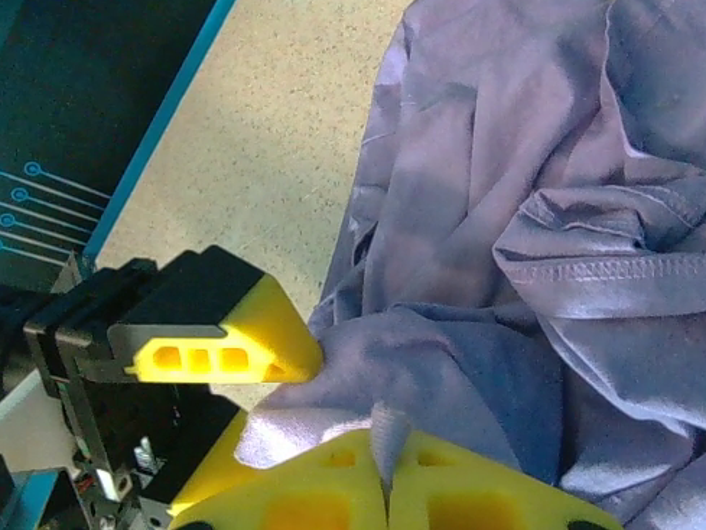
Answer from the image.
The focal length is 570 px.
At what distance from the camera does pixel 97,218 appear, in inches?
Roughly 30 in from the viewpoint.

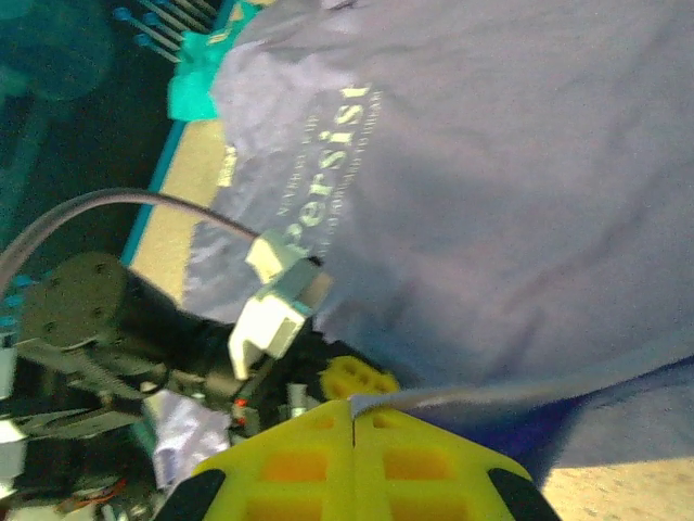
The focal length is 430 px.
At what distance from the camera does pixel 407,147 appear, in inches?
Roughly 15 in from the viewpoint.

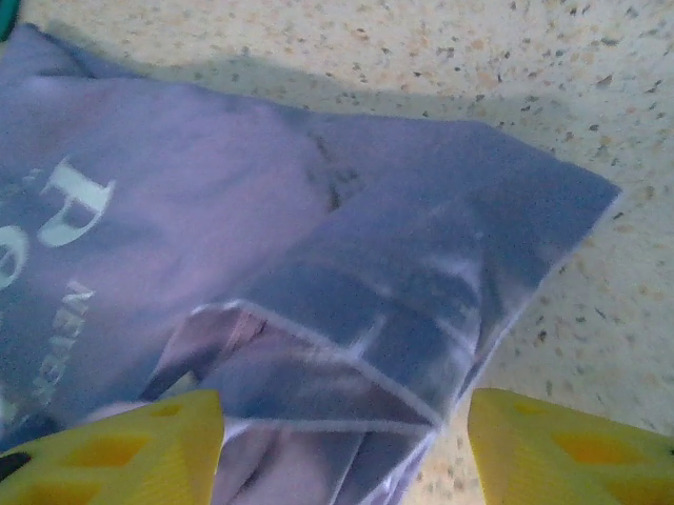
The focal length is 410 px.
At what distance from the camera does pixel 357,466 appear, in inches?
Roughly 4 in from the viewpoint.

